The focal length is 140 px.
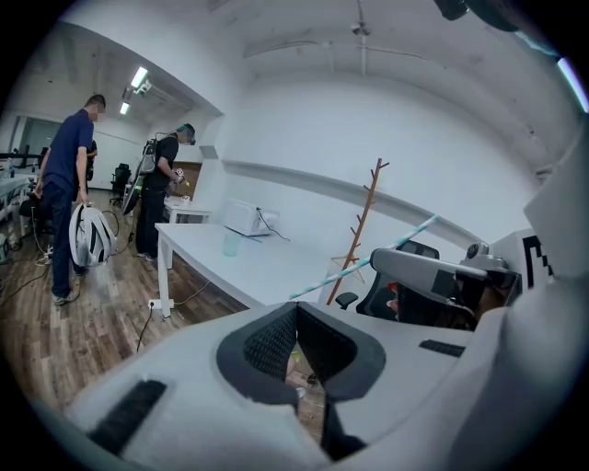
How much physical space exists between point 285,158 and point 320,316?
1589 millimetres

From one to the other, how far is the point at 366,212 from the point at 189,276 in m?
1.968

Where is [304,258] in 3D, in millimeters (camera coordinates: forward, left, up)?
(1023, -73, -174)

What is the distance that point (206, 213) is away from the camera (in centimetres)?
161.5

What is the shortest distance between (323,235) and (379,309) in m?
0.853

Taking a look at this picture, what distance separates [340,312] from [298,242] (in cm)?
141.6

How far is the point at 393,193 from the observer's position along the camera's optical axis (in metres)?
1.086

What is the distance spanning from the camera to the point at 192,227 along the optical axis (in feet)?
2.732

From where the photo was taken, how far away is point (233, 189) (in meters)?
1.819

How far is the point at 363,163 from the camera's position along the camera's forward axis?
3.790ft

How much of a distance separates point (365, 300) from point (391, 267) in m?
1.116

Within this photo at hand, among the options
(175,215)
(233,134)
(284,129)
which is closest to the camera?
(175,215)

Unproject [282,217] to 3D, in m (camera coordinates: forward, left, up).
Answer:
(1.574, 0.140, 0.197)

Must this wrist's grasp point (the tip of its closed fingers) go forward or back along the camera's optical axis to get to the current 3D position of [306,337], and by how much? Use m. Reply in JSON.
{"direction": "back", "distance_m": 0.020}

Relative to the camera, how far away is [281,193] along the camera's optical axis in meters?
1.575

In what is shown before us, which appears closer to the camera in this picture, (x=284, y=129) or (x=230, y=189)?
(x=284, y=129)

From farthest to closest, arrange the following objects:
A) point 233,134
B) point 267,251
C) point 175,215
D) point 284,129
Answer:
point 233,134 > point 284,129 > point 175,215 > point 267,251

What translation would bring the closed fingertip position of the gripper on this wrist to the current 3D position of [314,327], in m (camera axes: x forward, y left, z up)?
(-0.027, -0.005, -0.010)

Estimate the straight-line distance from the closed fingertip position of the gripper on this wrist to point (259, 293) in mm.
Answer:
394

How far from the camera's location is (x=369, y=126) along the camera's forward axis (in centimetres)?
110.5

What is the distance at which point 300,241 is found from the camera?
59.27 inches

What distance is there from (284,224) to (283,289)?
1.091m

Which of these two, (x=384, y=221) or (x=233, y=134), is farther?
(x=233, y=134)

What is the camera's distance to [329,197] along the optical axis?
54.93 inches

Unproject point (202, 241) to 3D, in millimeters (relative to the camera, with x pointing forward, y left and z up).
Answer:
(690, 506, -37)

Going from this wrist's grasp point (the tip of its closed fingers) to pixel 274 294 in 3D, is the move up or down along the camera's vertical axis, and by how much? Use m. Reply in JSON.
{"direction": "down", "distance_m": 0.163}
